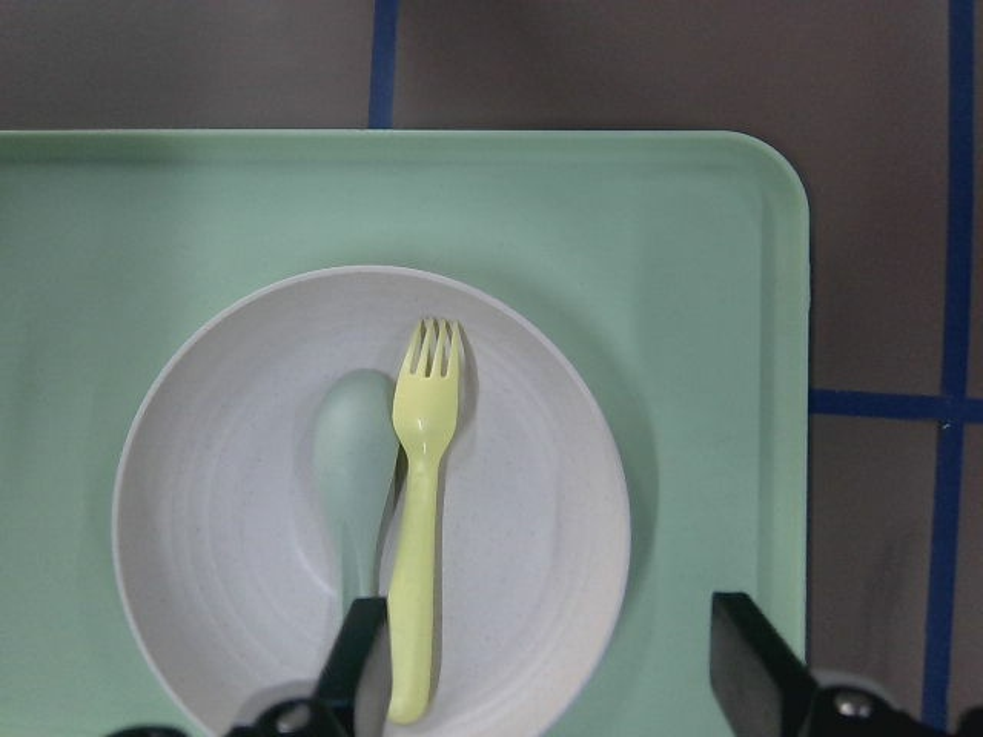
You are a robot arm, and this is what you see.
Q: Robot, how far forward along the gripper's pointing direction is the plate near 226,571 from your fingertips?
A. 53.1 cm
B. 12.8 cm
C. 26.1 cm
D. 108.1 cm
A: B
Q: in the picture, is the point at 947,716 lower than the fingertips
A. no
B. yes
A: B
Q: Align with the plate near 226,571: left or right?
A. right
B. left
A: B
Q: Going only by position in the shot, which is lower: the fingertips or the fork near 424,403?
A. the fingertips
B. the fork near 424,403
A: A
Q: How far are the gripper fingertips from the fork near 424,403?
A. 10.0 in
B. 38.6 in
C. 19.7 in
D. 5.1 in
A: D
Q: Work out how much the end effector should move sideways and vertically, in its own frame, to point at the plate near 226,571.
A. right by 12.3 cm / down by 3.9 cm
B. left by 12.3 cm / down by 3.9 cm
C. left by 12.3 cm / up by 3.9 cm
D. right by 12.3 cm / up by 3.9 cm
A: B
